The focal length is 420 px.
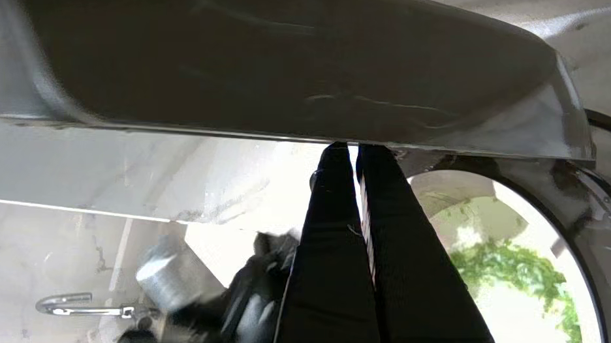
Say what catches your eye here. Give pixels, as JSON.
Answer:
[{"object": "lid", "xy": [273, 56]}]

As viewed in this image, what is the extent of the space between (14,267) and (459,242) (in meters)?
1.21

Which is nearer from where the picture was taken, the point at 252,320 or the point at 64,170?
the point at 252,320

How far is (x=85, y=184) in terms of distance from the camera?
0.65 m

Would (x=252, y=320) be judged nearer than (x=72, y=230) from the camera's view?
Yes

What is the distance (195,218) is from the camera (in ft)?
2.37

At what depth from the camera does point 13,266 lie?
114.9 centimetres

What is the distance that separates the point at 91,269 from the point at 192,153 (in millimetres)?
738

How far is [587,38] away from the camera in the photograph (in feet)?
1.23

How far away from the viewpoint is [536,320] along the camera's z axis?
0.34 m

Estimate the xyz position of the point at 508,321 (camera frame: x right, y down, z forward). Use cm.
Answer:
(17.9, 13.3, 35.9)

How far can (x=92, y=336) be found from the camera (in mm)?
1278

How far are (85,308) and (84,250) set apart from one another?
17.9 cm

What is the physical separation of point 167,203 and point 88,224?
0.62 m

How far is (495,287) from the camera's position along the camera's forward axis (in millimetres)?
369

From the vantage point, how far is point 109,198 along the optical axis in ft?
2.20

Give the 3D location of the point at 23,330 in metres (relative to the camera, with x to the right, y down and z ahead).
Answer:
(-0.776, 0.440, 1.188)

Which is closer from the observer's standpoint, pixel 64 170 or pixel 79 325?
pixel 64 170
